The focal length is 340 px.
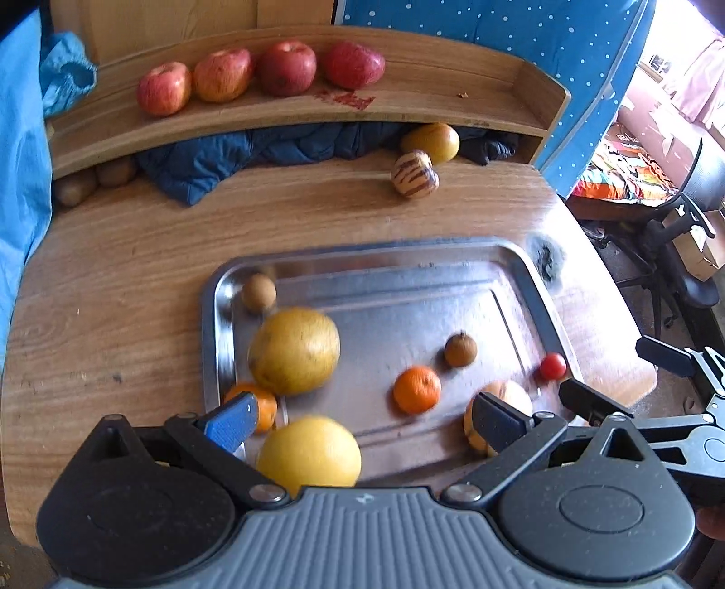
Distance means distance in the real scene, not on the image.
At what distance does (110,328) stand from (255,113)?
0.796 feet

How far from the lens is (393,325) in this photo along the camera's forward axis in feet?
0.88

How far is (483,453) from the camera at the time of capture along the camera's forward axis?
0.22 metres

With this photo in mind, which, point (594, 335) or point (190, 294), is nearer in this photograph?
point (190, 294)

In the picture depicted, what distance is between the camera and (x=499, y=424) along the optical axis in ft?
0.37

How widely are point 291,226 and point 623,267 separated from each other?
183.0 centimetres

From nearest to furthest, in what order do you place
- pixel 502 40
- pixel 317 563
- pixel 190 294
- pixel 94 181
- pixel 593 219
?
1. pixel 317 563
2. pixel 190 294
3. pixel 94 181
4. pixel 502 40
5. pixel 593 219

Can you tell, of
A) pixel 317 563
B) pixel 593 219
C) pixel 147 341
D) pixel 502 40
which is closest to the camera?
pixel 317 563

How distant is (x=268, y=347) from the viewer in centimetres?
19.3

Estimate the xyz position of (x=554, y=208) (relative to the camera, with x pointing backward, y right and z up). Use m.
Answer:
(-0.385, 0.253, 0.140)

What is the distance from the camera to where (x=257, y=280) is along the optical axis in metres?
0.24

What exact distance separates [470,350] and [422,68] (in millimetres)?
371

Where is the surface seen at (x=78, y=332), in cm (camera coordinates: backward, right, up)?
(-21.4, -25.1, -1.7)

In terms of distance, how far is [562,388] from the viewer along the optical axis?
0.568 ft

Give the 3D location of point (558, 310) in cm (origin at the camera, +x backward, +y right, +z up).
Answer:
(-30.3, 19.6, 0.2)

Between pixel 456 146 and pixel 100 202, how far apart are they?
42.4 centimetres

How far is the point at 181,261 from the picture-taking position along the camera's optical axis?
264mm

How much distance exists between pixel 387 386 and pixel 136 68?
1.430ft

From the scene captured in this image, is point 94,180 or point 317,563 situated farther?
point 94,180

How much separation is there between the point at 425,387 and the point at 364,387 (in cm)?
4.6

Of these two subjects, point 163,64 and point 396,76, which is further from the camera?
point 396,76

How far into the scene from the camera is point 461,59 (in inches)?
13.74

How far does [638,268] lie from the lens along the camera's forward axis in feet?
4.54
